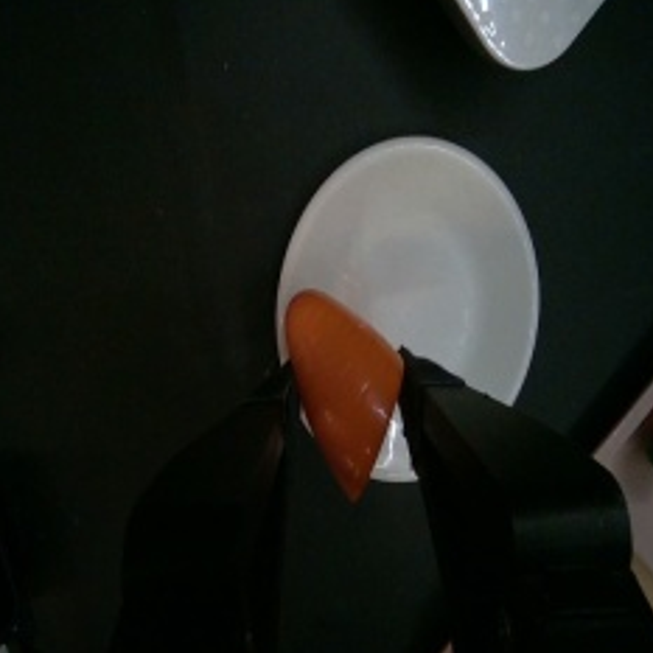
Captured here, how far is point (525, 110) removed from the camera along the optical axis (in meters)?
0.175

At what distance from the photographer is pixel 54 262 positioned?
0.559ft

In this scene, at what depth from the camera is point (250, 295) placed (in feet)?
0.584

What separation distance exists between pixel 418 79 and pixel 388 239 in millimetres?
48

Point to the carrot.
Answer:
(332, 362)

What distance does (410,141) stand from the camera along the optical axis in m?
0.164

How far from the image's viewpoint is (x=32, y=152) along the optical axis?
0.538ft

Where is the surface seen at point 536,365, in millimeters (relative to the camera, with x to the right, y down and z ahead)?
(92, 13, 192)

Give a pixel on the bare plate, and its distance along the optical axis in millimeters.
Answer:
(475, 250), 173 millimeters

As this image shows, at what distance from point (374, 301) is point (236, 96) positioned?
0.259ft

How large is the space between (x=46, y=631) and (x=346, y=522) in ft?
0.452

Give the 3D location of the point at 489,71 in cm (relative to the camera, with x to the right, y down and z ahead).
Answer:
(6.4, -7.5, 17.2)

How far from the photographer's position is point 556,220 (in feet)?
0.600

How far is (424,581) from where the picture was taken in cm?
20.7

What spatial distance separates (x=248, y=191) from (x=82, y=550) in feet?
0.447

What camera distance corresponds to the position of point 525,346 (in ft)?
0.581

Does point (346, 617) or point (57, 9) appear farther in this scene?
point (346, 617)
